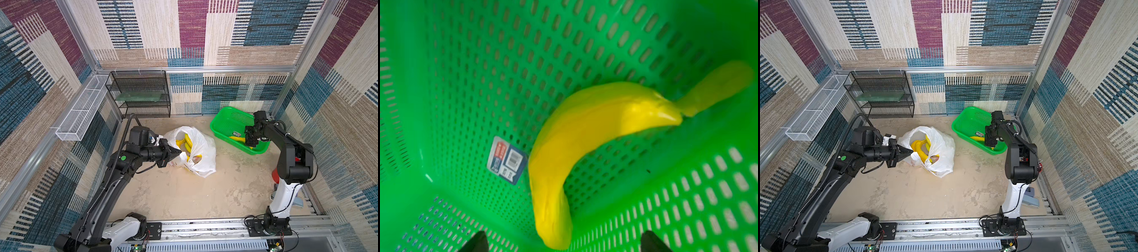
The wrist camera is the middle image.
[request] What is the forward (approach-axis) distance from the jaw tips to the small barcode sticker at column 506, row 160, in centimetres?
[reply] Estimated 10.0 centimetres.
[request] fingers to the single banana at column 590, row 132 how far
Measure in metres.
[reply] Estimated at 0.059 metres.
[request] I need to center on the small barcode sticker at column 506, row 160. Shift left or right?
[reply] Left.
